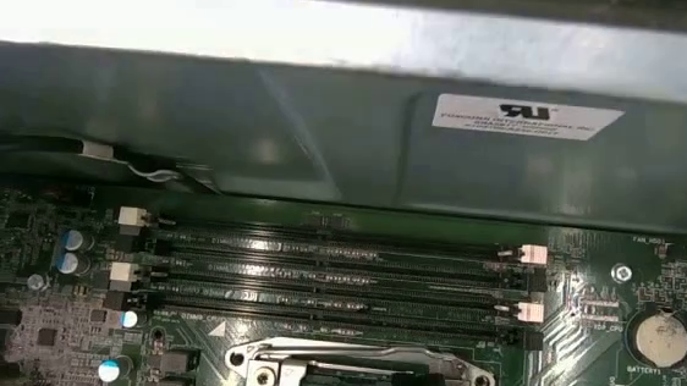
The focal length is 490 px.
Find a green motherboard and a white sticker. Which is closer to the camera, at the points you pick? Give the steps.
Green motherboard: at (591, 326), depth ≈ 18.8 cm
White sticker: at (473, 112), depth ≈ 8.5 cm
Comparison: 8.5 < 18.8
Closer to the camera: white sticker
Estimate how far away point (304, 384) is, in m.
0.179
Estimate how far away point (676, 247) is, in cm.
19.2
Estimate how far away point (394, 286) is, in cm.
18.8
